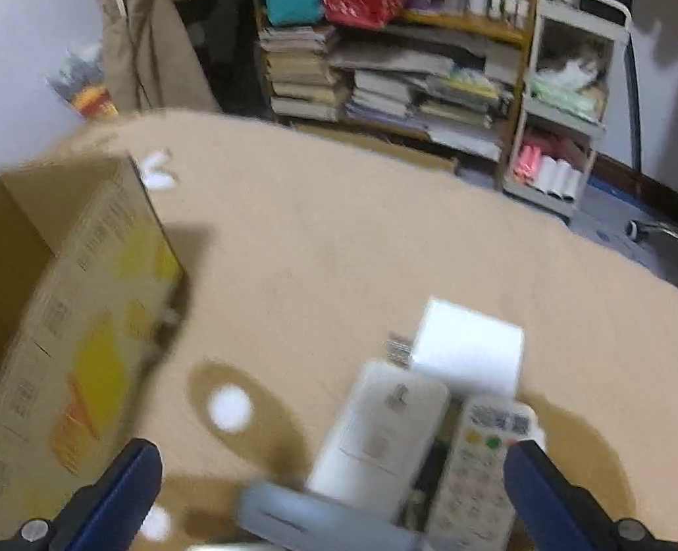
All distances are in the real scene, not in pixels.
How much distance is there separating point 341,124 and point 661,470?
1094 mm

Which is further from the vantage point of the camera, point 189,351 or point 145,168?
point 145,168

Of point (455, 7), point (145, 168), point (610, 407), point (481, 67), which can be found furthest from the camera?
point (481, 67)

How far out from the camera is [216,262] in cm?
30.1

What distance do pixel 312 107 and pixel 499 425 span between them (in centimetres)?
105.5

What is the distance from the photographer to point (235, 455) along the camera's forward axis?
209 mm

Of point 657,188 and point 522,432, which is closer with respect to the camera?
point 522,432

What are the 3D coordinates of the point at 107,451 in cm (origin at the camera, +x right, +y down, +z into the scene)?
(-14.0, 10.2, 19.9)

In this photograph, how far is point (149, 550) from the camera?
17.2 centimetres

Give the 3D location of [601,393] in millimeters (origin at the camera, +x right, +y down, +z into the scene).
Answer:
(175, 72, 220)

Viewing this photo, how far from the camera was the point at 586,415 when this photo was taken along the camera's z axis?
210mm

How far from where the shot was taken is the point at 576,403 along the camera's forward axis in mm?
217

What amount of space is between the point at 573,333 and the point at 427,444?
14.3 cm

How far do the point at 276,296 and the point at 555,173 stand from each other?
2.905 feet

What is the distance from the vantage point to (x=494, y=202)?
1.124 ft

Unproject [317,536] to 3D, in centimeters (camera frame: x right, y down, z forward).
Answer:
(-0.9, 11.3, 15.0)

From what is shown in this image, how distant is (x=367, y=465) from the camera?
0.624 feet

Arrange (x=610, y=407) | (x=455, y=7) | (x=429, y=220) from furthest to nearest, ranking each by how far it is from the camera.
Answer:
(x=455, y=7) > (x=429, y=220) > (x=610, y=407)

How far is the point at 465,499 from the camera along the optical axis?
17.6 centimetres

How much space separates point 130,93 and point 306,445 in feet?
3.864

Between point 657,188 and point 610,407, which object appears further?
point 657,188

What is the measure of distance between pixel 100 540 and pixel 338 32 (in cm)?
111.0

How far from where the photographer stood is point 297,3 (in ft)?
2.679
